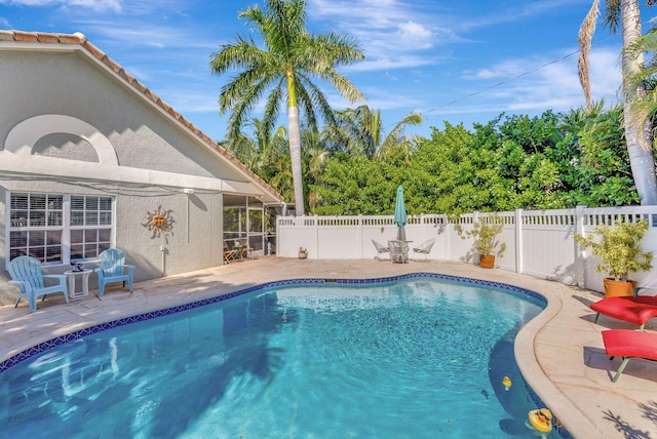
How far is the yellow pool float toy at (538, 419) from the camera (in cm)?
348.4
